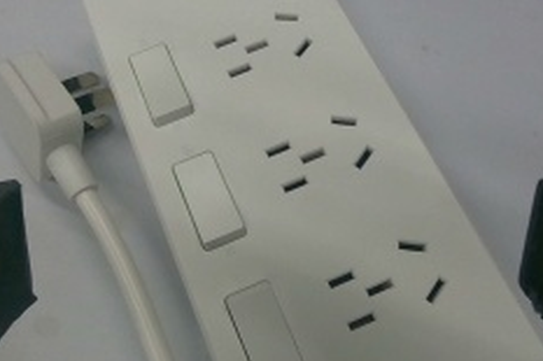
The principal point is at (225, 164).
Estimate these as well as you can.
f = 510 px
Determine the 3D coordinates of the power strip in the camera frame, defined as x forward, y left, z up, and express them in centimetres. -> (13.9, -4.2, -5.0)
Determine the 3D coordinates of the switch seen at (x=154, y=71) in the camera frame, defined as x forward, y left, z up, and express them in centimetres. -> (17.2, 2.4, 3.2)
